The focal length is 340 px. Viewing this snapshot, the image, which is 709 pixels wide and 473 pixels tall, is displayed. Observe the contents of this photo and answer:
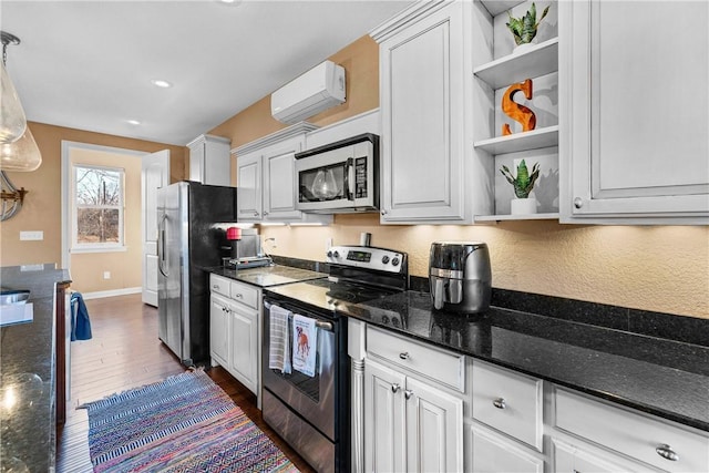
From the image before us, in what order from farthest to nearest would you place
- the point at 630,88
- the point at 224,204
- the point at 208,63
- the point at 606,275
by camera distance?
the point at 224,204 → the point at 208,63 → the point at 606,275 → the point at 630,88

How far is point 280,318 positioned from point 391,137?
1.22 meters

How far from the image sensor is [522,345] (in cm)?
120

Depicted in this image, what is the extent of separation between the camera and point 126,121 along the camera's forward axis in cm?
434

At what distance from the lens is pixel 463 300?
4.97ft

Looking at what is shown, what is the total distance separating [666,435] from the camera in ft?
2.68

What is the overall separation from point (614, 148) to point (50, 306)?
2432 millimetres

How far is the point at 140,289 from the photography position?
6348mm

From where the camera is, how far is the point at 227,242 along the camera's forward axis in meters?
3.39

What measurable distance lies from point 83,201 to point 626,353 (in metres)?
7.45

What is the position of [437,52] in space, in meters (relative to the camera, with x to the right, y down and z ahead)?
(0.40, -0.88, 1.62)

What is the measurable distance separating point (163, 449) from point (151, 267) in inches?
152

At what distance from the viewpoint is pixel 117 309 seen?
5.12 meters

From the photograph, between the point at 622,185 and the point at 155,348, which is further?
the point at 155,348

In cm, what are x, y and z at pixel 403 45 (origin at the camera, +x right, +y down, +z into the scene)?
(26, -100, 176)

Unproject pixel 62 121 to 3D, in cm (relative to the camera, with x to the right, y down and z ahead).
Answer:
(-381, -150, 439)

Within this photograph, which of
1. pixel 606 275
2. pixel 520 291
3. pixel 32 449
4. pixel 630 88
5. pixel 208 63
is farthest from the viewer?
pixel 208 63

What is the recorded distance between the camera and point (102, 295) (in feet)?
19.4

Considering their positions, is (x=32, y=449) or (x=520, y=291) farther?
(x=520, y=291)

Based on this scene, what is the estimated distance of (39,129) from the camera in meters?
4.44

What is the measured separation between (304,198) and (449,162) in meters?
1.22

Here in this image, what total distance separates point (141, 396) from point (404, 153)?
2.70 metres

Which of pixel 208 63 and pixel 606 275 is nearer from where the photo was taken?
pixel 606 275
